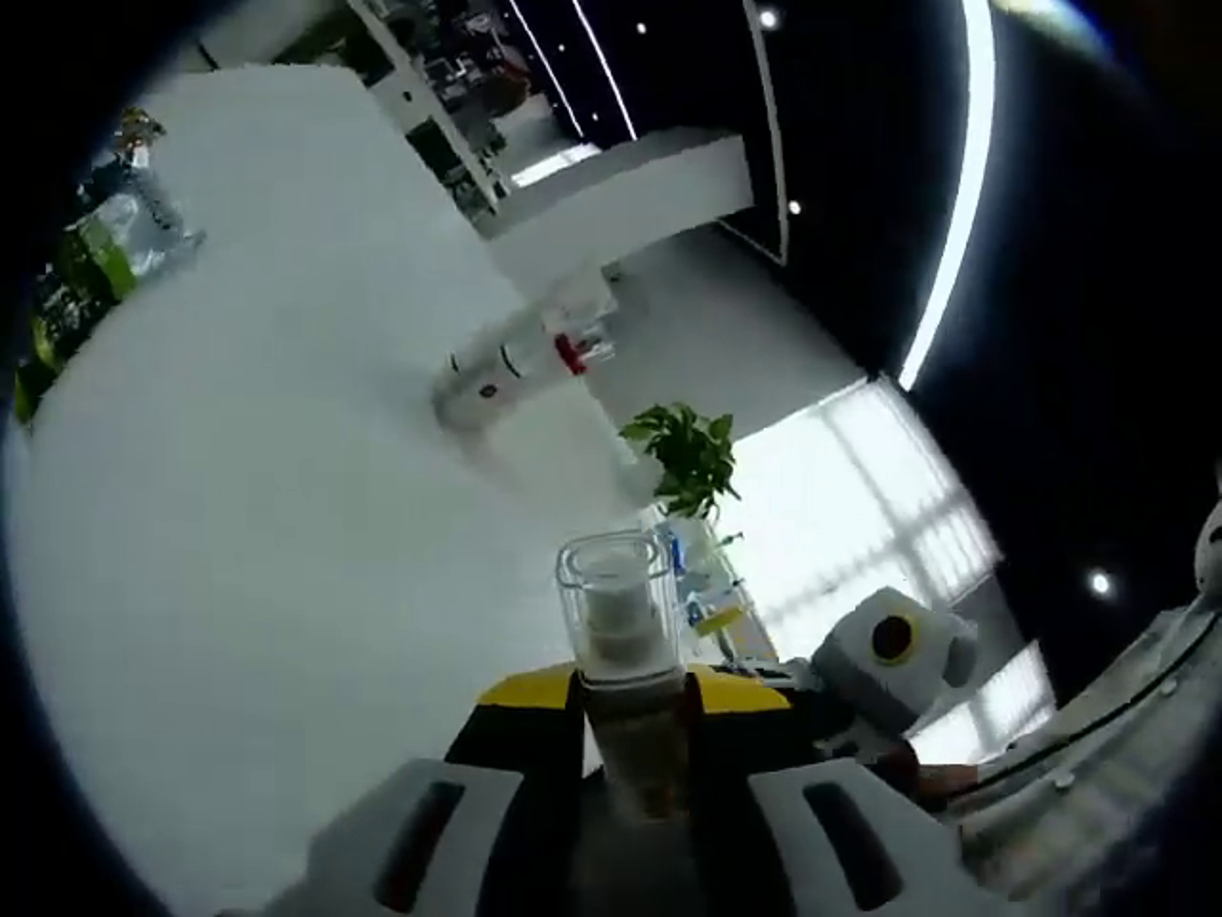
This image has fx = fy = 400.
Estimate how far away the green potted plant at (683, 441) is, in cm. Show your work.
Actual size ~ 31.5 cm
Edges: (666, 408), (715, 499)
Size in the image = sqrt((715 - 666)**2 + (499 - 408)**2) = 103 px
Depth = focal length * actual size / size in the image = 400 * 31.5 / 103 = 122.3 cm
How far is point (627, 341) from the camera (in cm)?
314.4
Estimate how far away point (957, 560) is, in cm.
197.5
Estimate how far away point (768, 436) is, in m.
2.642
